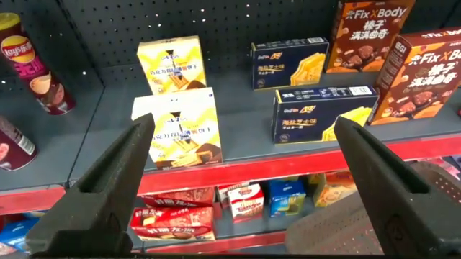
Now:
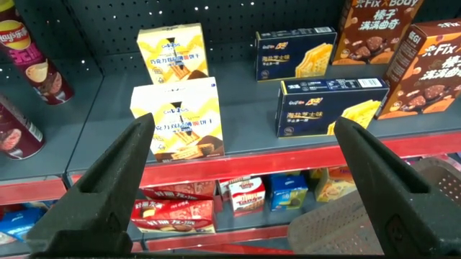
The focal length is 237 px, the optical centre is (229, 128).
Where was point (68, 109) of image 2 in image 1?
[70, 119]
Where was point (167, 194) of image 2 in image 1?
[167, 202]
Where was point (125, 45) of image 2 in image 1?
[126, 57]
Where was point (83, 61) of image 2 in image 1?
[84, 72]
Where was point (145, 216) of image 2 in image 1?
[145, 224]
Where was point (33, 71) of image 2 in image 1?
[37, 83]
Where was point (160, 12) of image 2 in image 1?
[159, 25]
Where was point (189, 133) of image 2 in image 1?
[188, 141]
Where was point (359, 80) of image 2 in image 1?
[350, 88]
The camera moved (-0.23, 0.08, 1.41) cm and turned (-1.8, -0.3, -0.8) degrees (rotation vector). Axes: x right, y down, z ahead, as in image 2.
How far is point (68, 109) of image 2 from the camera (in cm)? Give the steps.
Match in image 1: (70, 119)
Lens distortion: small
Corrected for the turn = (70, 119) rotated by (1.8, 0.3, 0.8) degrees = (72, 109)
Parallax in x = 72 - 68 = 4 px, too small to triangulate
Depth by eye: about 51.3 cm
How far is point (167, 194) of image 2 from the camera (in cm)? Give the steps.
Match in image 1: (167, 202)
Lens distortion: small
Corrected for the turn = (167, 202) rotated by (1.8, 0.3, 0.8) degrees = (168, 193)
Parallax in x = 168 - 167 = 1 px, too small to triangulate
Depth by eye: about 70.0 cm
